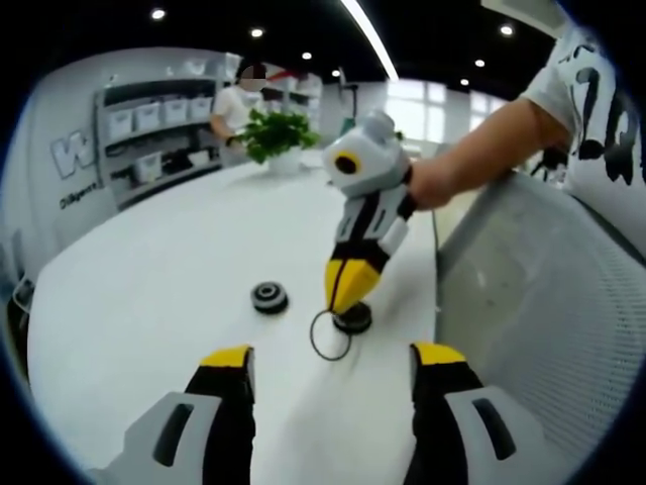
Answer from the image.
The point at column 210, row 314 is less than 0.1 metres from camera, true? No.
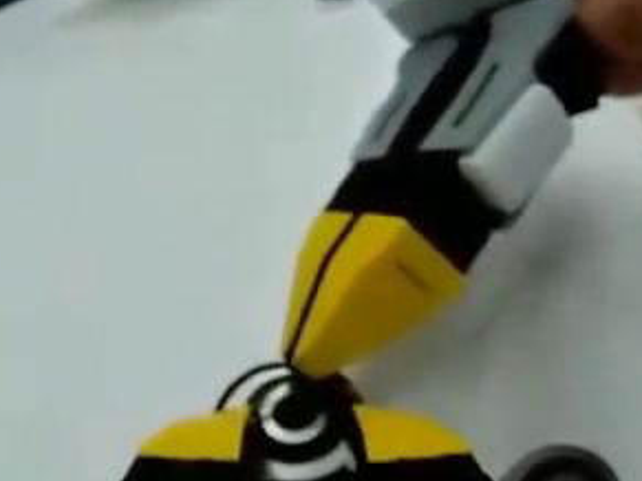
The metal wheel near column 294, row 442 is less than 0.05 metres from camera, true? No.
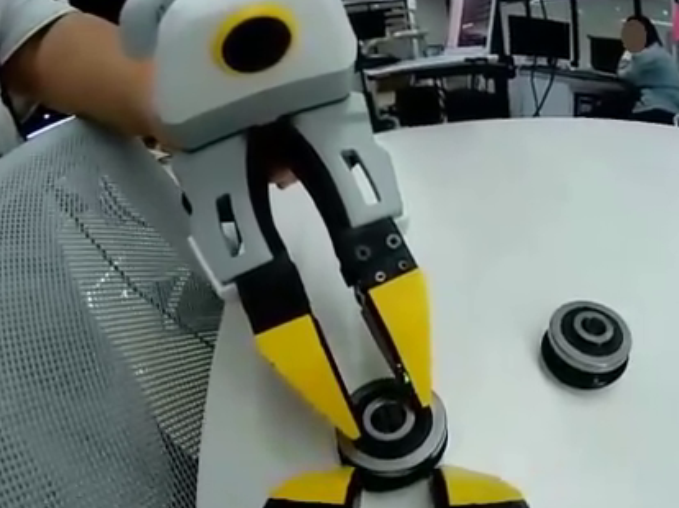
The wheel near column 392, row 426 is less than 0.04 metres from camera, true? No.
